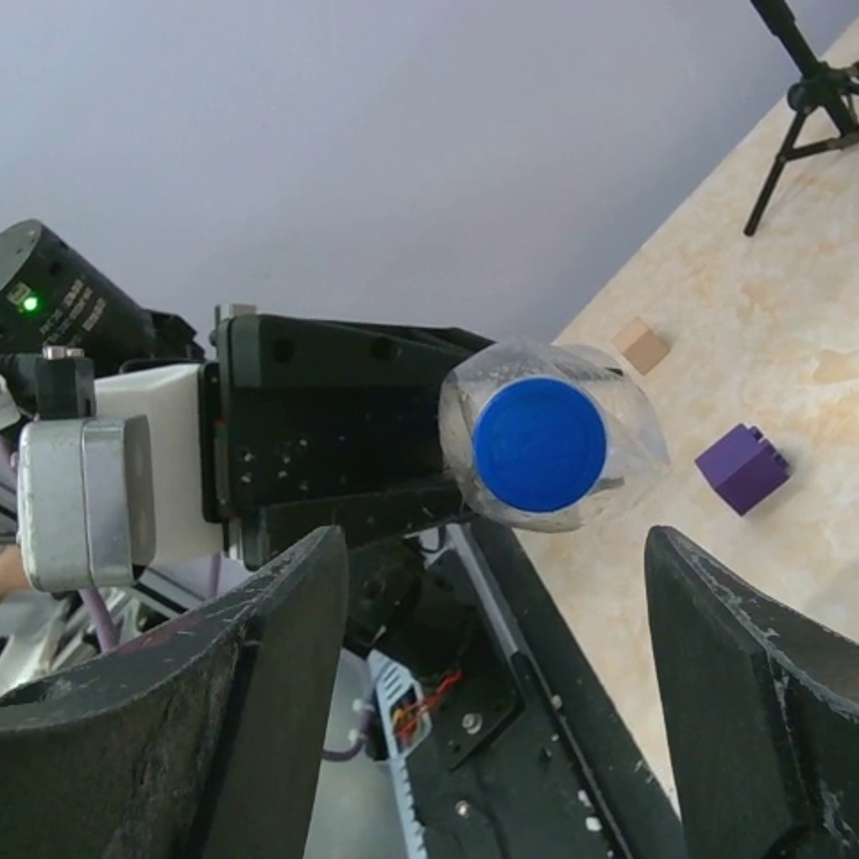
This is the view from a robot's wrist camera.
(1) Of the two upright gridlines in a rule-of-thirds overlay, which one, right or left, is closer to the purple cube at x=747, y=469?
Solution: right
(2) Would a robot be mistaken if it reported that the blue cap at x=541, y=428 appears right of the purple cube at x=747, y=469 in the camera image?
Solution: yes
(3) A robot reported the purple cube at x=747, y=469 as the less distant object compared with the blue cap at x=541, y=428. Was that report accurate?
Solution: no
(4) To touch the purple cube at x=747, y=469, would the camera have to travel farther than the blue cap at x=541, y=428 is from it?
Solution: yes
